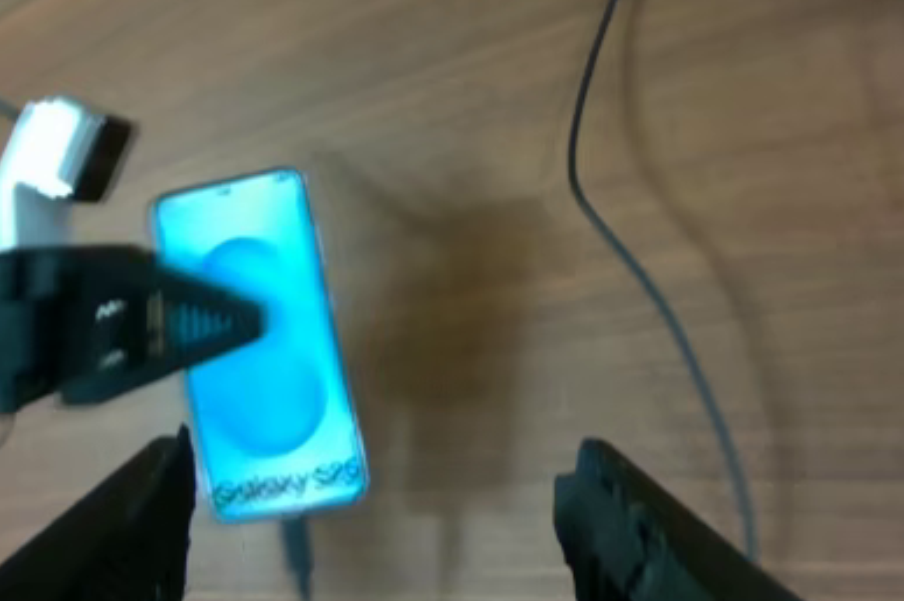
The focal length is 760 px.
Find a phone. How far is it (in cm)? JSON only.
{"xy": [236, 231], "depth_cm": 32.0}
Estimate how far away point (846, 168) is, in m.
0.318
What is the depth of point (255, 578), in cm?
40.5
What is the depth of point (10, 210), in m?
0.304
